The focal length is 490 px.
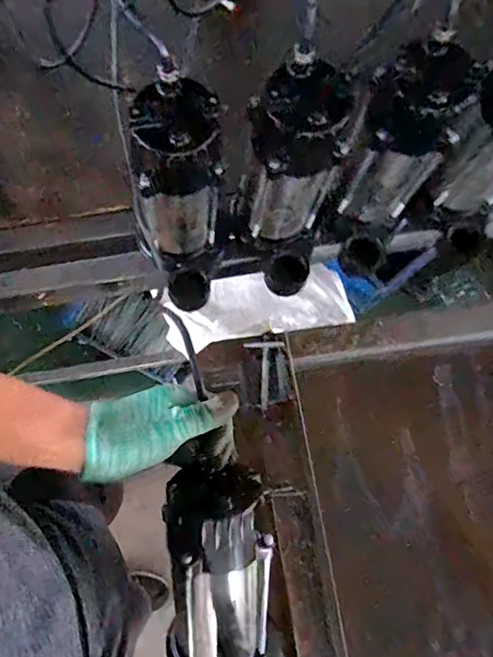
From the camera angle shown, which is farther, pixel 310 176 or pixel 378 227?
pixel 378 227

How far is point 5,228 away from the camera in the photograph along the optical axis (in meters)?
0.671

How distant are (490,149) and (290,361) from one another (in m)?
0.324

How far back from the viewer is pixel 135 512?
119.3 cm

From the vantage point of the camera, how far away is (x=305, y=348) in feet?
2.206

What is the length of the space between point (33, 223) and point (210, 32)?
16.31 inches

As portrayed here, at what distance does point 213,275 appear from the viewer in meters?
0.702

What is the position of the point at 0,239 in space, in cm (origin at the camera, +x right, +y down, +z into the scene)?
(-34.3, -11.7, 66.5)

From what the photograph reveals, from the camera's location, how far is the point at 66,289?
0.664 m

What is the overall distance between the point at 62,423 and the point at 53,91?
0.592 m

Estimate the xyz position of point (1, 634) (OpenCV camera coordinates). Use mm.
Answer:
(-159, 200, 280)

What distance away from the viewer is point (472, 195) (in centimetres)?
67.3

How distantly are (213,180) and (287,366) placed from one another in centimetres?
24.6

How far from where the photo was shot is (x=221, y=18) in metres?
0.819

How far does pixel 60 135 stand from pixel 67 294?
0.247 m

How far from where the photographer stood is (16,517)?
358 millimetres

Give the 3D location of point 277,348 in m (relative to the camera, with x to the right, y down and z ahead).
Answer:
(0.036, 0.032, 0.637)

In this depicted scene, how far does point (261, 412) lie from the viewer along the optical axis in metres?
0.628

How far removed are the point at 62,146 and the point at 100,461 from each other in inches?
21.60
